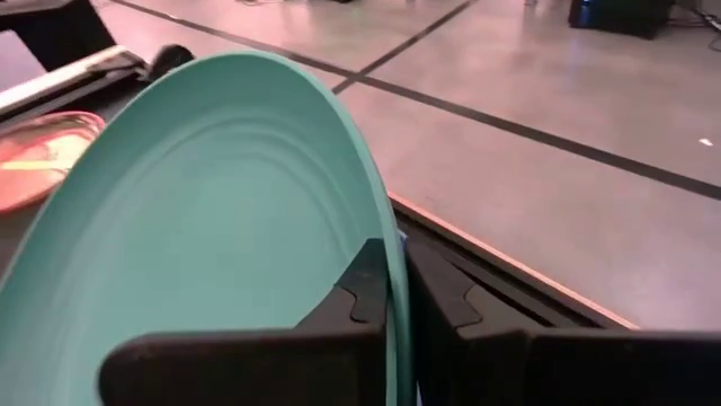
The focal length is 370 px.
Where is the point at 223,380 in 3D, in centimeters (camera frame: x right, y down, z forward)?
(-1.3, 1.7, 3.5)

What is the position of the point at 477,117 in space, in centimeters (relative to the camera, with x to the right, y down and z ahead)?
(52.1, -39.0, 163.8)

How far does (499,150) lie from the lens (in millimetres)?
1441

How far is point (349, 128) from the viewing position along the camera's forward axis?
11.0 centimetres

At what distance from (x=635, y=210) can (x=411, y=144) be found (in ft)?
2.64

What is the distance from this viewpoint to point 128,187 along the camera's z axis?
0.20 metres

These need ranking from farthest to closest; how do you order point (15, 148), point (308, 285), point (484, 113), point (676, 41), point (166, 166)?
1. point (676, 41)
2. point (484, 113)
3. point (15, 148)
4. point (166, 166)
5. point (308, 285)

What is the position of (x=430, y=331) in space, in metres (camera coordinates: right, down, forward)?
(0.014, 0.026, 0.075)

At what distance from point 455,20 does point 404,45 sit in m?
0.47

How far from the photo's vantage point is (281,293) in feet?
0.48

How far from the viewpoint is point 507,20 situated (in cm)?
225.8

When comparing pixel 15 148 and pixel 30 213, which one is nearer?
pixel 30 213

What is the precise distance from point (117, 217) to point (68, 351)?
6.9cm

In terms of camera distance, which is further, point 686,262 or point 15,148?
point 686,262

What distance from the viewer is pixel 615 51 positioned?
1890 mm

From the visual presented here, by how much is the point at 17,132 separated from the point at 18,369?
1.025 ft

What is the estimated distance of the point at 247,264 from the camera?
15.7 cm

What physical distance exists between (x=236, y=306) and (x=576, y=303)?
166 millimetres

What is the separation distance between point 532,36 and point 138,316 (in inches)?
95.86

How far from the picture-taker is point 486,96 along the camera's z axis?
68.69 inches

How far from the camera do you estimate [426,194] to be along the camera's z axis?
1.31 meters

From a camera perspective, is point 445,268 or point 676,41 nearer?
point 445,268

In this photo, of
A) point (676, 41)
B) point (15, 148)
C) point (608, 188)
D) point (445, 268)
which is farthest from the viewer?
point (676, 41)
